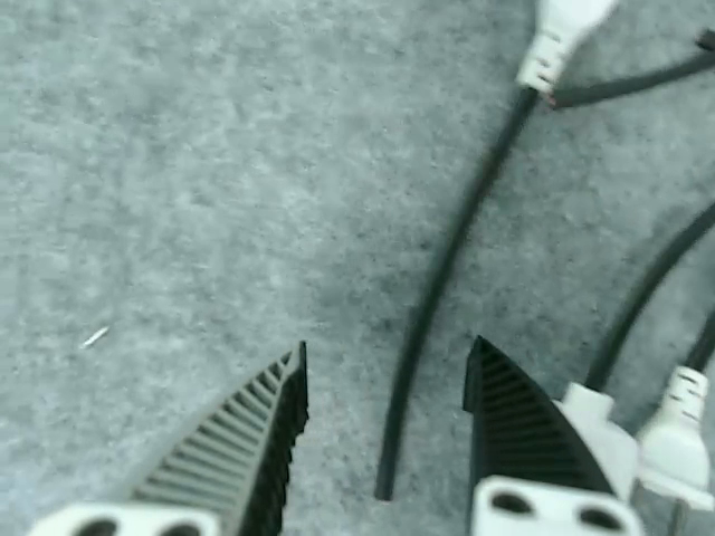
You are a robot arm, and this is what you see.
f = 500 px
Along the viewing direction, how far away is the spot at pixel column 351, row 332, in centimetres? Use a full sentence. Looking through the camera, the spot at pixel column 351, row 332 is about 15.3 cm away.
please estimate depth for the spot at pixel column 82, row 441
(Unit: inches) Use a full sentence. The spot at pixel column 82, row 441 lies at roughly 5.9 in from the camera.
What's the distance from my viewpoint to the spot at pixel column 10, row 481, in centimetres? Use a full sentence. The range from the camera to the spot at pixel column 10, row 481 is 15.0 cm.
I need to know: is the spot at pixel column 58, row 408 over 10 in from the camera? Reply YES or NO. NO
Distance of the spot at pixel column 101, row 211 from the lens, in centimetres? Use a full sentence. From the lens, the spot at pixel column 101, row 211 is about 14.9 cm away.
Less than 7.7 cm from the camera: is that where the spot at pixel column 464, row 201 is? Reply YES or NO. NO
